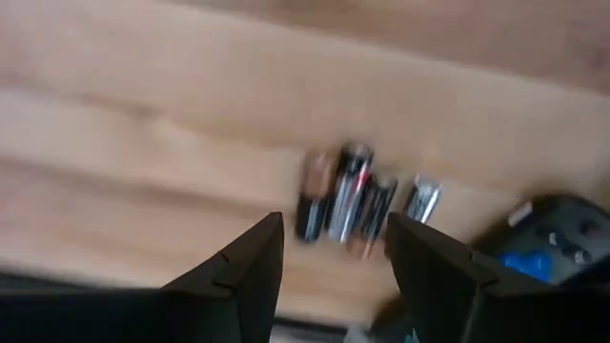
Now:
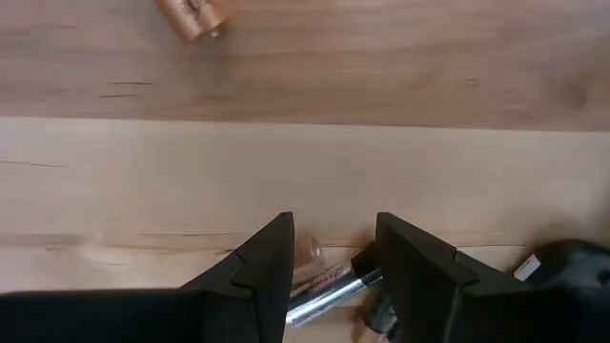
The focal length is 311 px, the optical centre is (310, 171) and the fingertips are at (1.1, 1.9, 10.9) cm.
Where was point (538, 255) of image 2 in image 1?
[532, 205]
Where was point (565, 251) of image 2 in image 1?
[557, 203]
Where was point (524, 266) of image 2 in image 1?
[518, 211]
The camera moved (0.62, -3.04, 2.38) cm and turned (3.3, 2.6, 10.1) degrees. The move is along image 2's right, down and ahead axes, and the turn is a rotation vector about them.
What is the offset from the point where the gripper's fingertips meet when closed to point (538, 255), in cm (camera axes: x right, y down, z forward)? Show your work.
Same point in image 1: (532, 205)
Lens distortion: small
With the camera's turn undone = (532, 205) rotated by (-3.3, -2.6, -10.1) degrees = (516, 184)
Shift in y = 184 − 255 = -71 px
Pixels from centre = 184 − 171 = 13 px
Depth = (focal length × move down − pixels from centre × move ahead) ÷ shift = (311 × (-3.04) − 13 × 2.38) ÷ (-71) = (-945.44 − 30.94) ÷ (-71) = -976.38 ÷ (-71) = 13.8 cm
Right of the camera = (x − centre x) × depth ÷ focal length = (538 − 310) × 13.8 ÷ 311 = 10.1 cm
Down from the camera = (y − centre y) × depth ÷ focal length = (255 − 171) × 13.8 ÷ 311 = 3.7 cm
From the fingertips = (right, down, depth) − fingertips = (10.1, 3.7, 13.8) − (1.1, 1.9, 10.9) = (9.0, 1.8, 2.9) cm
Would the fingertips close on that exact spot? no
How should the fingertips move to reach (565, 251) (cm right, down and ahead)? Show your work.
Same point in image 1: (557, 203)
Lens distortion: small
With the camera's turn undone = (557, 203) rotated by (-3.3, -2.6, -10.1) degrees = (539, 178)
Shift in y = 178 − 251 = -73 px
Pixels from centre = 178 − 171 = 7 px
Depth = (focal length × move down − pixels from centre × move ahead) ÷ shift = (311 × (-3.04) − 7 × 2.38) ÷ (-73) = (-945.44 − 16.66) ÷ (-73) = -962.1 ÷ (-73) = 13.2 cm
Right of the camera ≈ 11.0 cm
Down from the camera ≈ 3.4 cm
From the fingertips = (right, down, depth) − fingertips = (11.0, 3.4, 13.2) − (1.1, 1.9, 10.9) = (9.9, 1.5, 2.3) cm
Would the fingertips close on that exact spot? no
